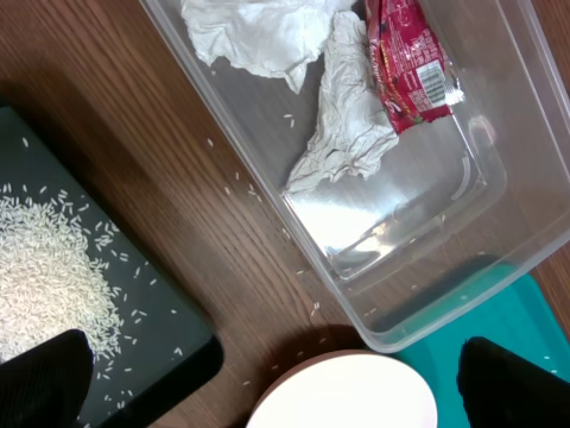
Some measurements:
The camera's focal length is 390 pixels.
> How far must I translate sideways so my jaws align with the red wrapper? A rough figure will do. Spell it out.
right by ninety-six millimetres
> depth of the red wrapper
A rough figure will do. Spell it out.
two hundred eighty millimetres
> Give the depth of the teal tray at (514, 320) relative to the camera. A rough figure will do. Spell it out.
three hundred eighty millimetres
